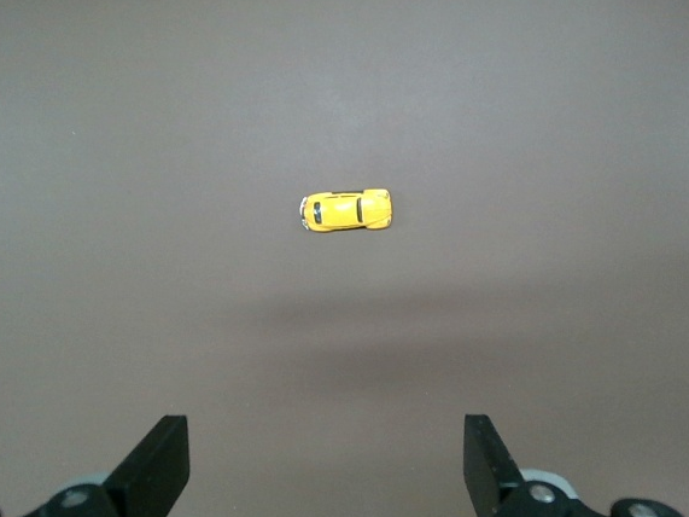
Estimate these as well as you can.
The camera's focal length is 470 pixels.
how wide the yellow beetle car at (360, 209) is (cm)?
4.2
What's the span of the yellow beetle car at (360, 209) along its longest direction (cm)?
11.0
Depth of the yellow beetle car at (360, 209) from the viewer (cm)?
54.7
